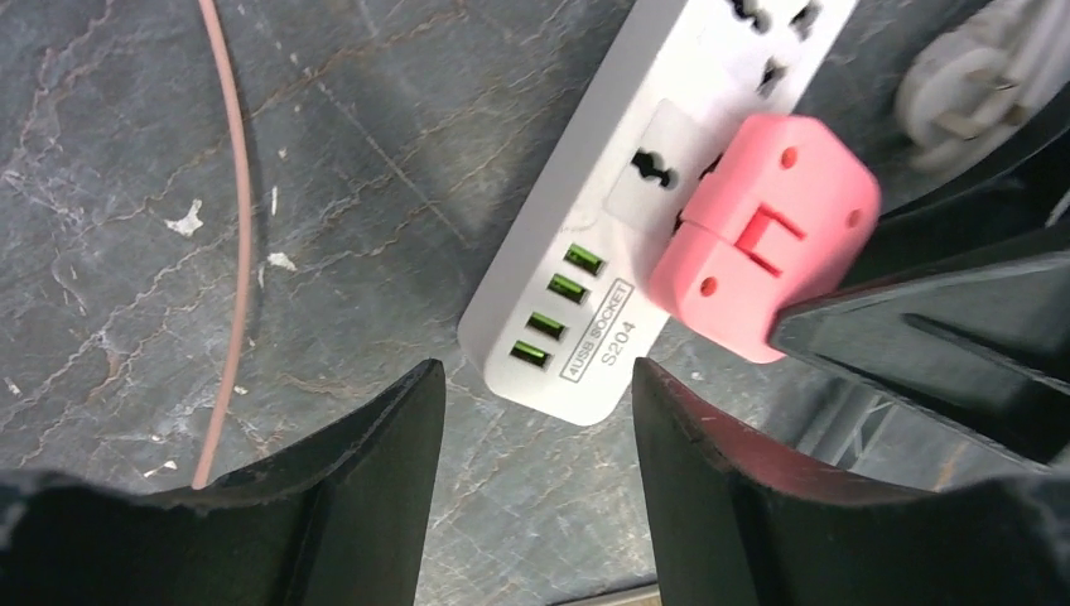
Prompt: To place the socket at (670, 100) at the plug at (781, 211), would a person move it down or up in the picture?
Response: down

Prompt: Should the plug be moved right or left so that it lands in the horizontal middle of the photo?
Response: left

Prompt: Is the 12cm finger gap wide enough to fit the plug?
Response: yes

